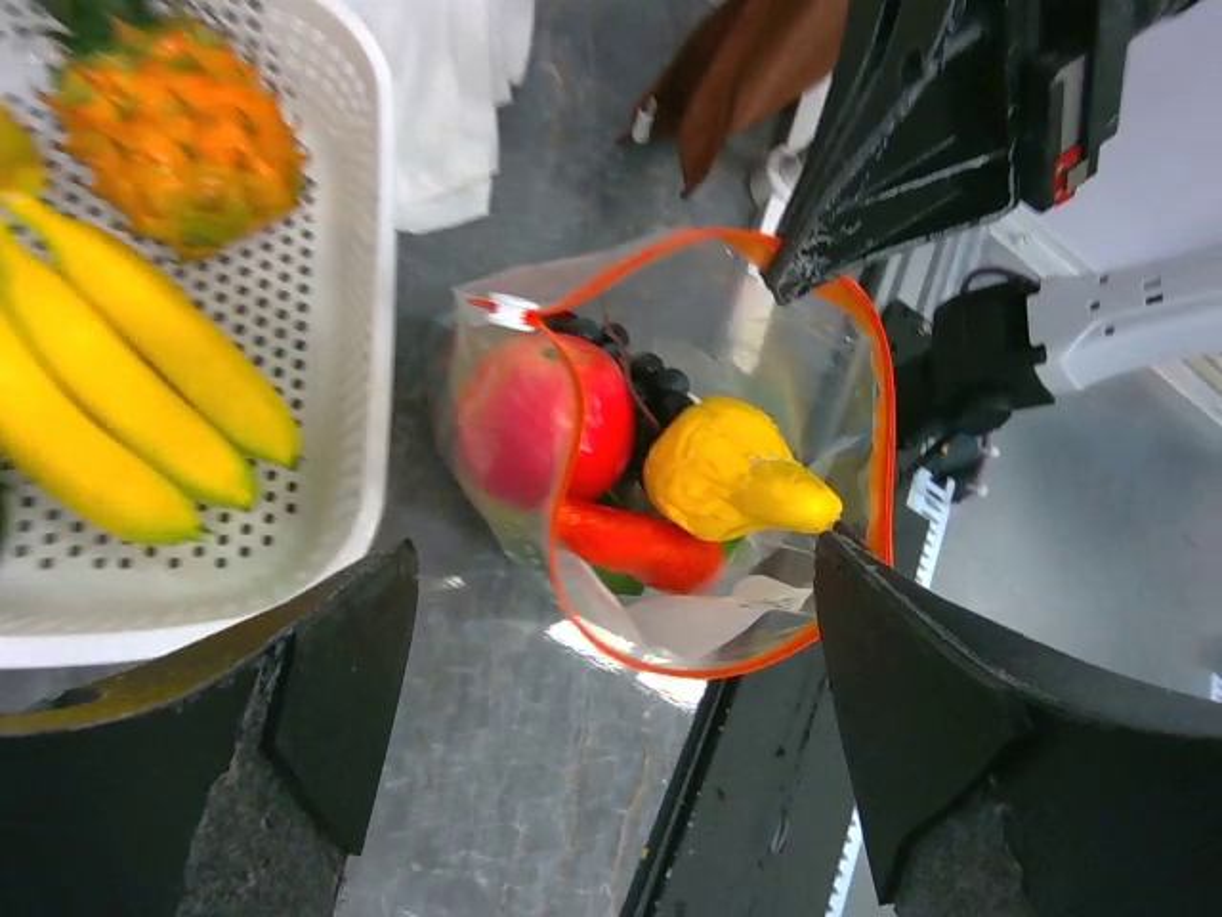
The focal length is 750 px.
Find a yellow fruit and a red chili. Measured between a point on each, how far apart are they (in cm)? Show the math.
Yellow fruit: pixel (90, 362), depth ≈ 35.4 cm
Red chili: pixel (642, 545), depth ≈ 30.2 cm
Gap across the image ≈ 27.5 cm
Depth gap = 35.4 - 30.2 = 5.2 cm
Total distance = sqrt(gap across the image^2 + depth gap^2) = sqrt(27.5^2 + 5.2^2) = 28.0 cm
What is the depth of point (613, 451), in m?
0.320
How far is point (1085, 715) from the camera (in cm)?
6.4
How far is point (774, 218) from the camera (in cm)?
58.5
